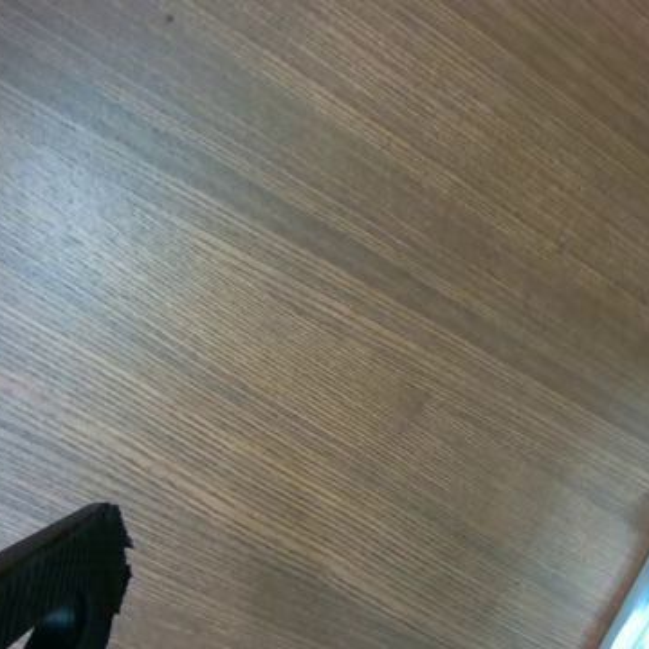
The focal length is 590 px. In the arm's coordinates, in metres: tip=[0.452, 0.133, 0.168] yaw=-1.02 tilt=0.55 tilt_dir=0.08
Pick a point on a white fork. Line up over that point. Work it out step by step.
White fork: at (646, 619)
Spot straight below the gripper: (301, 409)
Offset right in the image ≈ 0.186 m
Offset up in the image ≈ -0.117 m
Image right, in the arm's axes = (cos(yaw), sin(yaw)) = (cos(-1.02), sin(-1.02)) = (0.523, -0.852)
Image up, in the arm's axes = (-sin(yaw), cos(yaw)) = (0.852, 0.523)
Move = offset right × image right + offset up × image up = 0.186 × (0.523, -0.852) + (-0.117) × (0.852, 0.523) = (-0.002, -0.220) m
New position = tip + move = (0.452, 0.133) + (-0.002, -0.220) = (0.450, -0.087) m
Distance to move = √((-0.002)² + (-0.220)²) = 0.220 m
Lined up already (within 0.02 m)? 0.220 ≥ 0.02, so no
